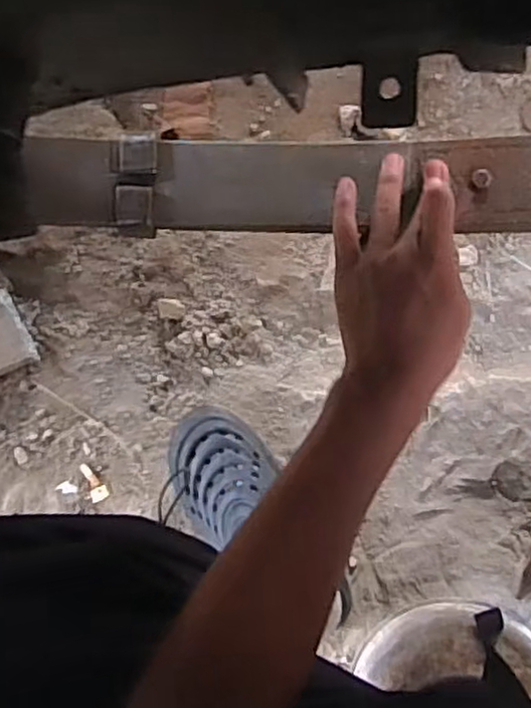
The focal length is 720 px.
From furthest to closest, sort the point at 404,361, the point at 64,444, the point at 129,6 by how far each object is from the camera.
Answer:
the point at 64,444 > the point at 129,6 > the point at 404,361

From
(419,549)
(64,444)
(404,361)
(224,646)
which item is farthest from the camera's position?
(64,444)

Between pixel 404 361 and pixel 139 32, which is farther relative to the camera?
pixel 139 32

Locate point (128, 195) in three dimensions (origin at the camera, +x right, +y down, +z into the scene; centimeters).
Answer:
(-10.1, -11.8, 54.7)

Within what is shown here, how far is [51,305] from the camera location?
33.76 inches

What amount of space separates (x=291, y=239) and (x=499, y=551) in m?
0.399

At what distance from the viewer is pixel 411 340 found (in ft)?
1.489

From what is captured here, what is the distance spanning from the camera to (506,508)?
743 millimetres

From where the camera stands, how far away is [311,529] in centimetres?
42.4

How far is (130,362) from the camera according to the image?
2.742ft

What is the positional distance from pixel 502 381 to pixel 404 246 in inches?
12.80

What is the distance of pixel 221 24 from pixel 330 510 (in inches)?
19.06

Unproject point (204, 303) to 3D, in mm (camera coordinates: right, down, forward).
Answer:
(-67, -56, 812)

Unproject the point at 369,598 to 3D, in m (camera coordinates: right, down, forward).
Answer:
(0.113, 0.265, 0.772)

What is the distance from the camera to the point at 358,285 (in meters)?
0.476

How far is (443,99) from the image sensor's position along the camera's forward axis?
2.529 ft

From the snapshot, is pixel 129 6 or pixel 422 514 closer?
pixel 129 6

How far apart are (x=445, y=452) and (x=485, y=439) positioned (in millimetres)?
44

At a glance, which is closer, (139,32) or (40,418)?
(139,32)

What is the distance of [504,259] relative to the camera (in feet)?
2.455

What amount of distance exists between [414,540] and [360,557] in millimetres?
64

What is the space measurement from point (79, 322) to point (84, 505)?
213 mm

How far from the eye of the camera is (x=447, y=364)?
0.464 meters
